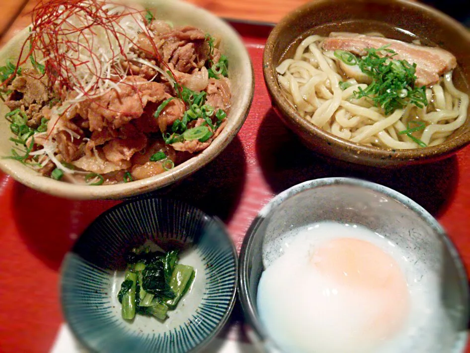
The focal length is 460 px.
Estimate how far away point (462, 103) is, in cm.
28.2
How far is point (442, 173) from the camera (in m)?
0.284
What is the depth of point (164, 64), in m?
0.257
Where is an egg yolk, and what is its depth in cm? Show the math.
Location: (366, 281)
Edge pixels: (328, 241), (404, 320)
Size in the image = sqrt((404 - 328)**2 + (320 - 241)**2) = 110 px
Actual size ~ 5.0 cm
Distance from the camera = focal length * actual size / size in the image = 460 * 5.0 / 110 = 20.9 cm
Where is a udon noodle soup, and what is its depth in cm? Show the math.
Location: (374, 89)
Edge pixels: (276, 69), (467, 108)
Size in the image = sqrt((467 - 276)**2 + (108 - 69)**2) = 195 px
Actual size ~ 11.9 cm
Distance from the camera = focal length * actual size / size in the image = 460 * 11.9 / 195 = 28.1 cm
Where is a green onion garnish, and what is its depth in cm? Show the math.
Location: (389, 81)
Edge pixels: (352, 54), (421, 107)
Size in the image = sqrt((421 - 352)**2 + (107 - 54)**2) = 87 px
Actual size ~ 5.2 cm
Distance from the camera = focal length * actual size / size in the image = 460 * 5.2 / 87 = 27.5 cm
